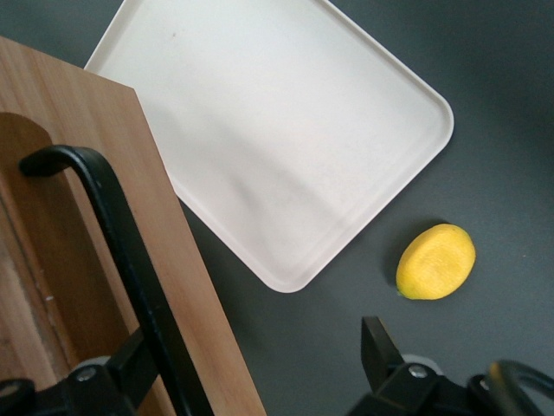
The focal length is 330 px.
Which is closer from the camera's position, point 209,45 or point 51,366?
point 51,366

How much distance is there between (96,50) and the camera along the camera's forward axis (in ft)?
1.335

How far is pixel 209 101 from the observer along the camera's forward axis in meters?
0.388

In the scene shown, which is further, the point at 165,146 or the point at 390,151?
the point at 165,146

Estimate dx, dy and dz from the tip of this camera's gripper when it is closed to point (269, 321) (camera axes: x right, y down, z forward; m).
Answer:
(-0.004, 0.085, 0.250)

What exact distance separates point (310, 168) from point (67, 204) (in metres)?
0.258

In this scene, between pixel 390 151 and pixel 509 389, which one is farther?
pixel 390 151

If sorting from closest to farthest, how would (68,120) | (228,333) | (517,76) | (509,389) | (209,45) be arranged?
(509,389) < (68,120) < (228,333) < (517,76) < (209,45)

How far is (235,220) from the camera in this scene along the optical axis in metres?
0.398

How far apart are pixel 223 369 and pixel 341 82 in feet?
0.951

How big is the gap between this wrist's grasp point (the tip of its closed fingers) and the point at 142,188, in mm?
111

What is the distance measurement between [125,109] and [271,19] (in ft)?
0.713

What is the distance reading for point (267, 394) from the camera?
0.418m

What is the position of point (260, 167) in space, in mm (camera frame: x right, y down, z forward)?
(-24, -46, 382)

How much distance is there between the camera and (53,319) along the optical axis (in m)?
0.123

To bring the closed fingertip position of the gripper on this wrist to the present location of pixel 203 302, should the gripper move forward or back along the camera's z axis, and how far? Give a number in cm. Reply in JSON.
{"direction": "forward", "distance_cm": 5.7}

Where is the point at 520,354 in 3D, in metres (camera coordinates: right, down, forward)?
(0.245, 0.150, 0.338)

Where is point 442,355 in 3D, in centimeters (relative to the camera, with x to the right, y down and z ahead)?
(17.5, 16.0, 35.8)

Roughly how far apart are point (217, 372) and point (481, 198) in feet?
0.960

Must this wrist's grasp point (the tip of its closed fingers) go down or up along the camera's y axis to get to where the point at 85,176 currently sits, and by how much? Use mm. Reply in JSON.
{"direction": "up", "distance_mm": 65}

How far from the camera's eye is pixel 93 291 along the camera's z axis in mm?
144

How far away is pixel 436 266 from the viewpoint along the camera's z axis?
1.023ft

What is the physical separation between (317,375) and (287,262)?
0.143m

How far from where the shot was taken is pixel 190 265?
0.216 metres

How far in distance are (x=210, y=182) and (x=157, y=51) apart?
0.169 meters

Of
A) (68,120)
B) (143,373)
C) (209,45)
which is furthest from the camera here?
(209,45)

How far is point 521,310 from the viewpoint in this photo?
13.12 inches
